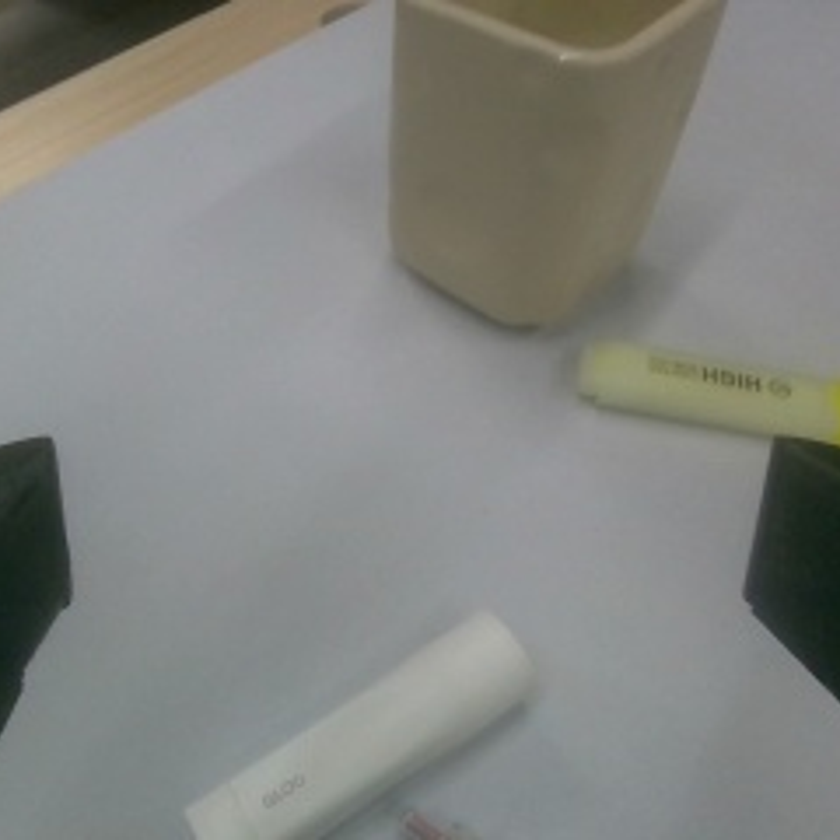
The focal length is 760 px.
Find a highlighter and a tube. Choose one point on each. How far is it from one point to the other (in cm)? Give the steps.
Highlighter: pixel (775, 404), depth ≈ 24.7 cm
Tube: pixel (376, 736), depth ≈ 18.9 cm
Offset in the image plane ≈ 15.8 cm
Depth offset = 24.7 − 18.9 = 5.8 cm
Total distance = √(offset in the image plane² + depth offset²) = √(15.8² + 5.8²) = 16.8 cm
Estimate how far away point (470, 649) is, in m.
0.194
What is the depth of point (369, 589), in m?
0.225
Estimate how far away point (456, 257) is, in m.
0.271
